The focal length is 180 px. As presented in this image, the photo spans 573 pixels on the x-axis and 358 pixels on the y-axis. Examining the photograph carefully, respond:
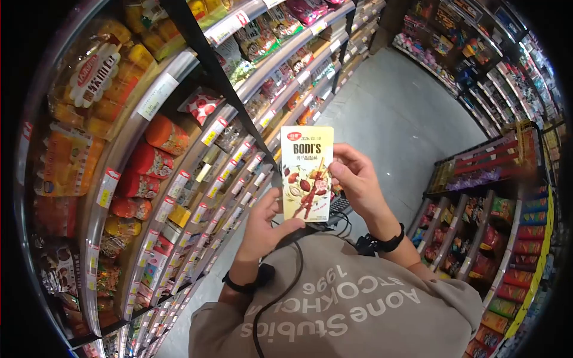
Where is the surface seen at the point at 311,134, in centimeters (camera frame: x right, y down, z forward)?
(2.3, -6.4, 23.9)

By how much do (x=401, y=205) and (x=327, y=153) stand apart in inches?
63.74

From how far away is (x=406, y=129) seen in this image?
5.314ft

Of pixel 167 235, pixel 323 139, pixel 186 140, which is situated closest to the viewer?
pixel 323 139

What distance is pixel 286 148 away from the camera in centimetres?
24.5

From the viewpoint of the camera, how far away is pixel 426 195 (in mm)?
1433

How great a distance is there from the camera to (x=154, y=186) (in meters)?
0.456

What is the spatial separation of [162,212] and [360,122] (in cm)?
173.4

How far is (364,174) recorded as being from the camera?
276 mm

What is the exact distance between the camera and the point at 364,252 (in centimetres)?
33.8

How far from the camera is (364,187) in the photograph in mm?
260

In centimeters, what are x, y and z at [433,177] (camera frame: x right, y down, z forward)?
(139.5, -5.2, 145.3)

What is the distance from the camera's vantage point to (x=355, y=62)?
1.618 meters

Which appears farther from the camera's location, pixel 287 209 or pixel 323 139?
pixel 287 209

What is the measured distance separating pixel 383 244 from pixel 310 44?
983mm

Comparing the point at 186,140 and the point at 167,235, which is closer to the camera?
the point at 186,140

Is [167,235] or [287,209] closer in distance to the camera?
[287,209]

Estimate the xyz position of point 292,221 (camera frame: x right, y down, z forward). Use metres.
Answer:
(-0.003, 0.060, 0.277)

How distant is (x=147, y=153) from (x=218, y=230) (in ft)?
3.035

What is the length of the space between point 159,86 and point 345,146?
0.366m

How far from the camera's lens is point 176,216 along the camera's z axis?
66.0cm

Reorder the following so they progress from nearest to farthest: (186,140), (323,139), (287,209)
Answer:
1. (323,139)
2. (287,209)
3. (186,140)

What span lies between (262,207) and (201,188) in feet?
1.809
